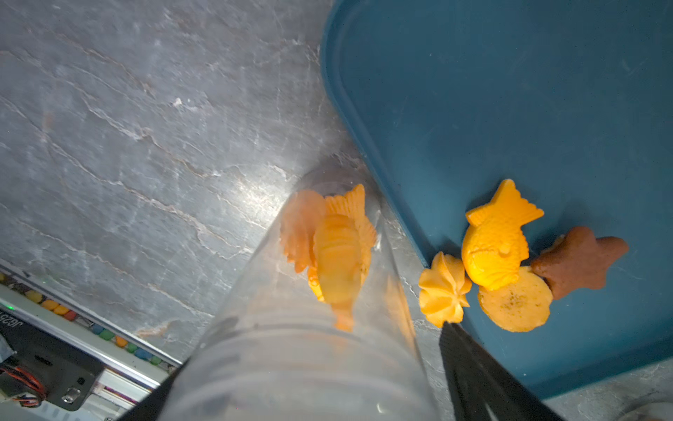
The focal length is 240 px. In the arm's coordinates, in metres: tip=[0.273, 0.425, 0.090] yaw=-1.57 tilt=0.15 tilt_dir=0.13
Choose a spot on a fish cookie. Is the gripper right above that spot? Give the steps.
Fish cookie: pixel (495, 247)
Where the gripper would land: (341, 245)
Error right in the picture ≈ 0.092 m
Error up in the picture ≈ 0.012 m
Picture right, in the arm's axes = (cos(yaw), sin(yaw)) = (cos(-1.57), sin(-1.57)) = (0.001, -1.000)
Picture up, in the arm's axes = (-sin(yaw), cos(yaw)) = (1.000, 0.001)
Move = error right * picture right + error up * picture up = 0.092 * (0.001, -1.000) + 0.012 * (1.000, 0.001) = (0.012, -0.092) m
Goal = tip + move = (0.273, 0.425) + (0.012, -0.092) = (0.285, 0.333) m
Length of the move = sqrt(0.012^2 + (-0.092)^2) = 0.093 m
Lined up (within 0.02 m)? 0.093 >= 0.02, so no
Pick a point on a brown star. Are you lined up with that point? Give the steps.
Brown star: pixel (579, 259)
Where the gripper would land: (341, 245)
Error right in the picture ≈ 0.142 m
Error up in the picture ≈ 0.006 m (as if seen from straight overhead; perspective puts the point's pixel below the landing spot)
Picture right, in the arm's axes = (cos(yaw), sin(yaw)) = (cos(-1.57), sin(-1.57)) = (0.001, -1.000)
Picture up, in the arm's axes = (-sin(yaw), cos(yaw)) = (1.000, 0.001)
Move = error right * picture right + error up * picture up = 0.142 * (0.001, -1.000) + 0.006 * (1.000, 0.001) = (0.006, -0.142) m
Goal = tip + move = (0.273, 0.425) + (0.006, -0.142) = (0.279, 0.283) m
Length of the move = sqrt(0.006^2 + (-0.142)^2) = 0.142 m
Lined up (within 0.02 m)? 0.142 >= 0.02, so no
